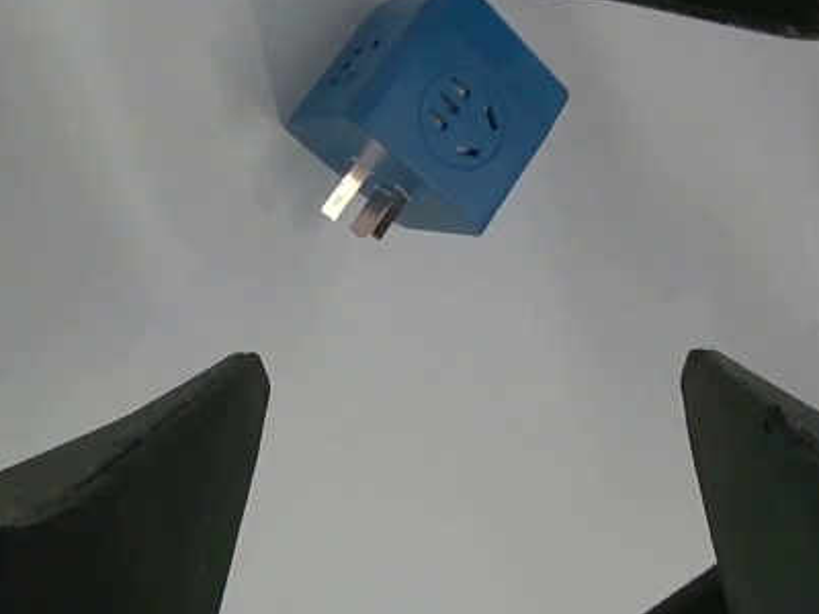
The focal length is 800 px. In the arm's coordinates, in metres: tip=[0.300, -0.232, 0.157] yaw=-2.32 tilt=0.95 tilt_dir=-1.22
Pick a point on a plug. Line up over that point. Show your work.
Plug: pixel (435, 107)
Going straight down, the gripper lands at: (246, 304)
Gap right in the image ≈ 0.043 m
Gap up in the image ≈ 0.061 m
Image right, in the arm's axes = (cos(yaw), sin(yaw)) = (cos(-2.32), sin(-2.32)) = (-0.681, -0.732)
Image up, in the arm's axes = (-sin(yaw), cos(yaw)) = (0.732, -0.681)
Move = gap right × image right + gap up × image up = 0.043 × (-0.681, -0.732) + 0.061 × (0.732, -0.681) = (0.015, -0.073) m
Target = tip + move = (0.300, -0.232) + (0.015, -0.073) = (0.315, -0.305) m
Length of the move = √(0.015² + (-0.073)²) = 0.075 m
Lined up to begin with (within 0.02 m)? 0.075 ≥ 0.02, so no
